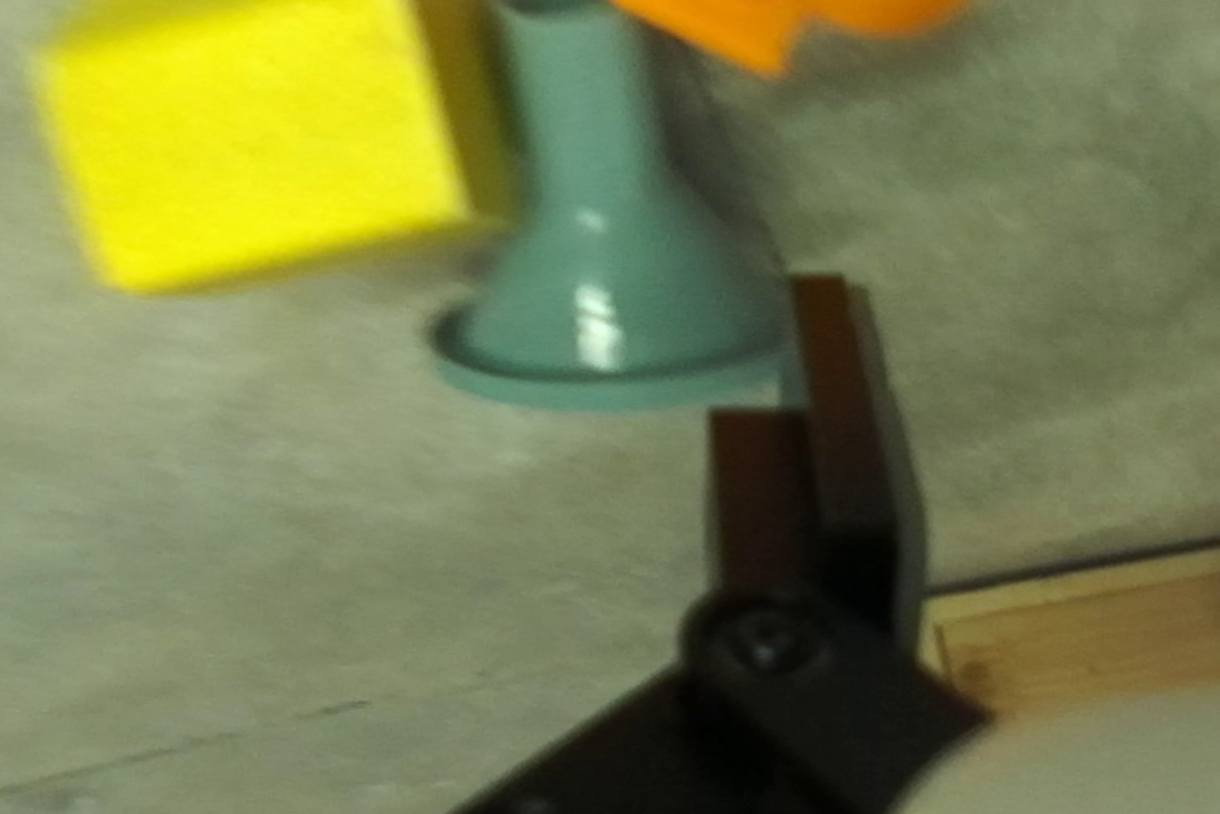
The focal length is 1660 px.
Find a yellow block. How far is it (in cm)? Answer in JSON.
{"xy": [267, 87], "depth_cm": 16.8}
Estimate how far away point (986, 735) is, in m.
0.082
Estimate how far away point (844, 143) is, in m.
0.233
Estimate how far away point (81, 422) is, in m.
0.268
